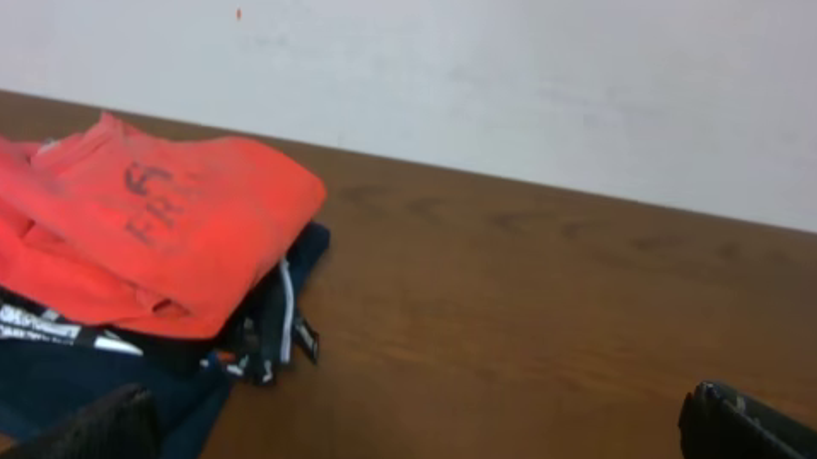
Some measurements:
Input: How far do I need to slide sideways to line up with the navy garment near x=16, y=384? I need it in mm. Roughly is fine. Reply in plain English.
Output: 294mm to the left, approximately.
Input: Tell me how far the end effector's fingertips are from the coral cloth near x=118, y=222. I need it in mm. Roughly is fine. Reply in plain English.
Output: approx 345mm
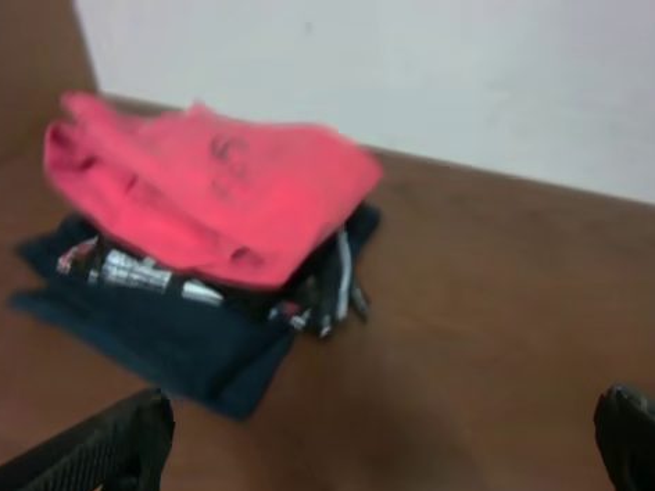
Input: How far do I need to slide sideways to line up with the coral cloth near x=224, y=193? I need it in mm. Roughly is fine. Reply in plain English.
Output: 124mm to the left, approximately.
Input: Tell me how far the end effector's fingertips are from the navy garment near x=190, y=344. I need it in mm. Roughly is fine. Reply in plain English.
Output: approx 310mm
